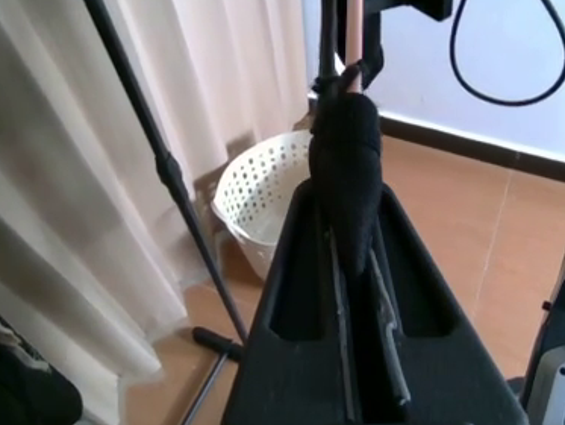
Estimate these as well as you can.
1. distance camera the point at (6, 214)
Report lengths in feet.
2.5 feet.
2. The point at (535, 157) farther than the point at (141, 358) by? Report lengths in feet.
0.8 feet.
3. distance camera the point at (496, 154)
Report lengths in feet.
5.4 feet.
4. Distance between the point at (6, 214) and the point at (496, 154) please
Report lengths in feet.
4.8 feet.
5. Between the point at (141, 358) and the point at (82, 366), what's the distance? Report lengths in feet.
0.6 feet.
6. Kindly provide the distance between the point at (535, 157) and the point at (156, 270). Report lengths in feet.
4.1 feet.
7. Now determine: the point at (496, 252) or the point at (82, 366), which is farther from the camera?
The point at (496, 252).
